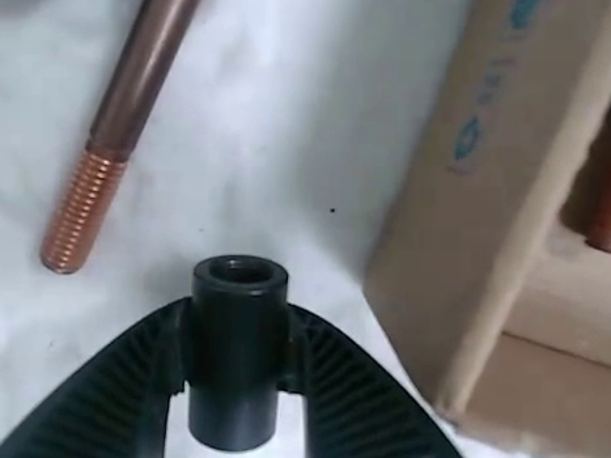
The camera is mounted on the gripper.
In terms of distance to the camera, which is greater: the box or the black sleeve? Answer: The black sleeve
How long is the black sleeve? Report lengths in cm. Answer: Approximately 4.1 cm
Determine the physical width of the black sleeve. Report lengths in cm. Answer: Approximately 2.5 cm
